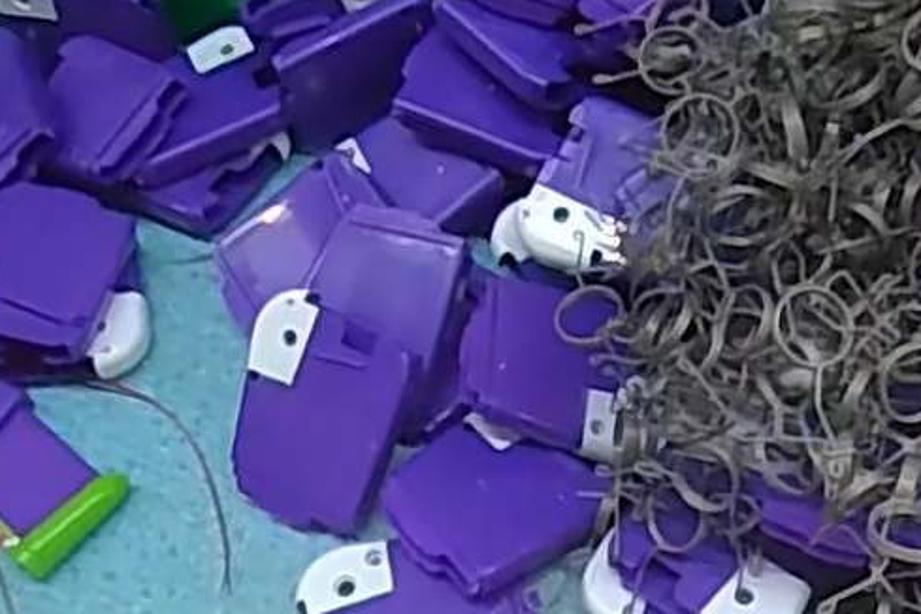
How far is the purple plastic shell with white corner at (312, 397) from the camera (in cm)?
35.3
